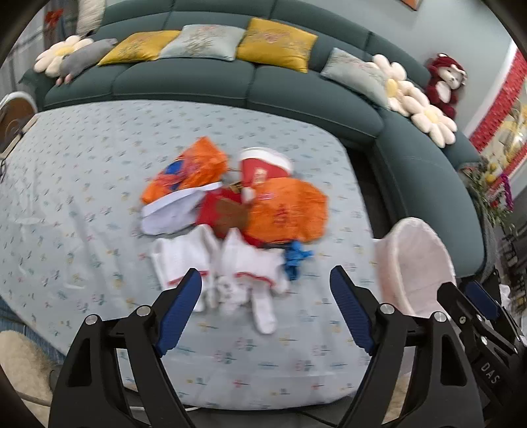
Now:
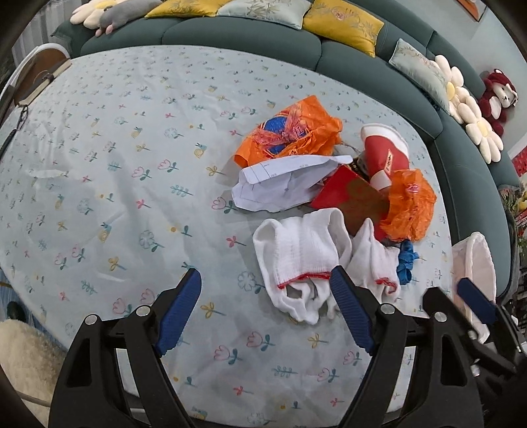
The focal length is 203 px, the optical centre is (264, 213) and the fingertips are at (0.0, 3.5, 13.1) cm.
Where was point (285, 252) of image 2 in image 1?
[171, 260]
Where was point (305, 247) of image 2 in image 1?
[185, 255]
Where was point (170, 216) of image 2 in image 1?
[107, 244]
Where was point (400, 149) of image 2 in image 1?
[277, 164]
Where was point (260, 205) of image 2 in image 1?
[159, 230]
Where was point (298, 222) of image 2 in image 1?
[181, 238]
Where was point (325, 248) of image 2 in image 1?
[197, 255]
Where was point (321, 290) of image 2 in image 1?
[203, 284]
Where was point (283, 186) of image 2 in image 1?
[170, 214]
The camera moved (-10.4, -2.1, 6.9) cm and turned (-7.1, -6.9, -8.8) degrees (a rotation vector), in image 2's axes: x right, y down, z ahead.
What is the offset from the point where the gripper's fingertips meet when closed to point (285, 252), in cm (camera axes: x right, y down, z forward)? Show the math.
In image 1: (171, 260)
Lens distortion: too large to triangulate
Depth by eye ≈ 16.0 cm
Right of the camera = (x - centre x) * depth / focal length = (285 - 264) * 16.0 / 203 = 1.7 cm
Down from the camera = (y - centre y) * depth / focal length = (252 - 213) * 16.0 / 203 = 3.1 cm
From the fingertips = (right, down, depth) - fingertips = (1.7, 3.1, 16.0) - (0.0, 3.5, 13.1) = (1.7, -0.4, 2.9) cm
Between the fingers? no
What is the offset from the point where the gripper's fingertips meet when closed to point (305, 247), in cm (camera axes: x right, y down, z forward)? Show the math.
In image 1: (185, 255)
Lens distortion: too large to triangulate
Depth by eye ≈ 16.3 cm
Right of the camera = (x - centre x) * depth / focal length = (305 - 264) * 16.3 / 203 = 3.3 cm
Down from the camera = (y - centre y) * depth / focal length = (247 - 213) * 16.3 / 203 = 2.7 cm
From the fingertips = (right, down, depth) - fingertips = (3.3, 2.7, 16.3) - (0.0, 3.5, 13.1) = (3.3, -0.8, 3.2) cm
Between the fingers? no
